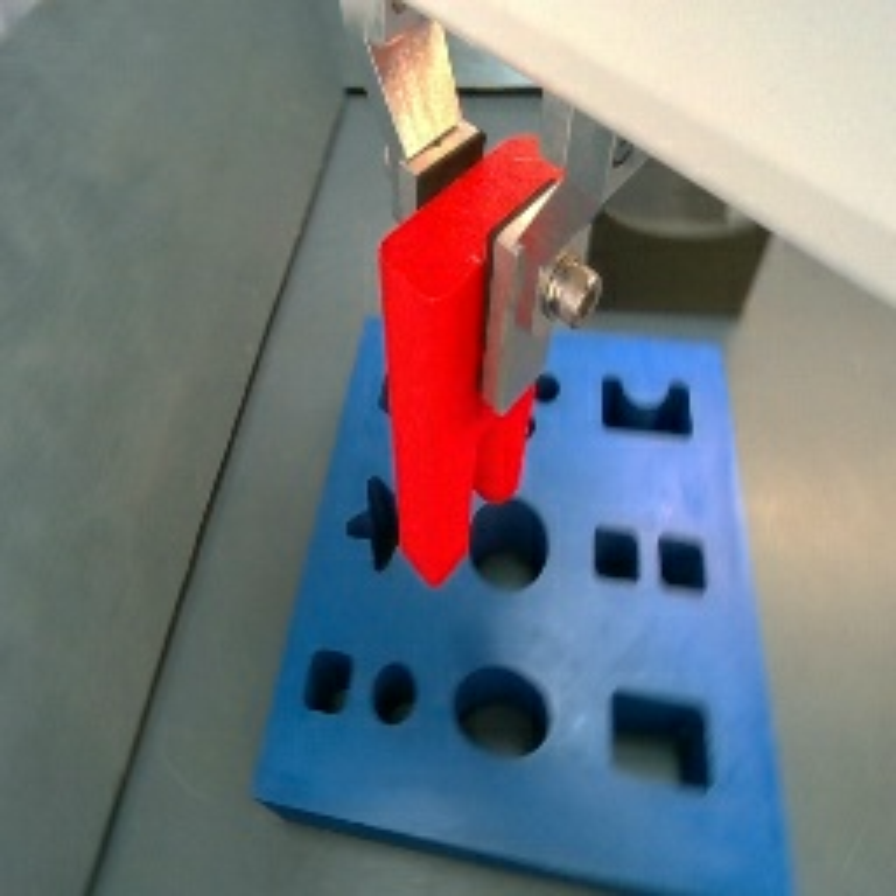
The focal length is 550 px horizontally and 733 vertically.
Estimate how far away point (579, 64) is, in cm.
7.4
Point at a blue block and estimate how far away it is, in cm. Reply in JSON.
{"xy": [561, 754], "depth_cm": 24.4}
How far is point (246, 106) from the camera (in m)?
0.472
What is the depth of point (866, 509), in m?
0.336
